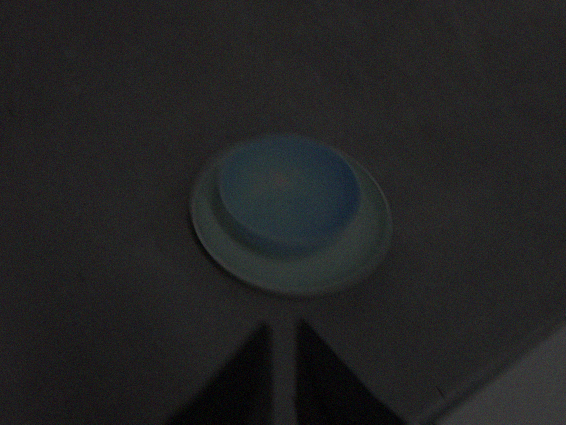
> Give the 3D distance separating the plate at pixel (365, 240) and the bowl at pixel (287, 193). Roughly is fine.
4 inches
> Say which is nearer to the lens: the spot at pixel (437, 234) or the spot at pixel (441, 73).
The spot at pixel (437, 234)
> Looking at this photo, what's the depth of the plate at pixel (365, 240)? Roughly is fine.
20 inches
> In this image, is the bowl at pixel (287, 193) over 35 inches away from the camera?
No
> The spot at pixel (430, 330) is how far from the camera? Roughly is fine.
18 inches
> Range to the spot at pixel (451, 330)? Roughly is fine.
18 inches
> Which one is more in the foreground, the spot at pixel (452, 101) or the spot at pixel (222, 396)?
The spot at pixel (222, 396)
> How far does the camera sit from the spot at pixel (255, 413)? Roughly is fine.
4 inches
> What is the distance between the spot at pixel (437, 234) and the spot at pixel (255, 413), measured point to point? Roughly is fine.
18 inches
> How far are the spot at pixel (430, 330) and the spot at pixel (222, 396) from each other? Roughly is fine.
16 inches
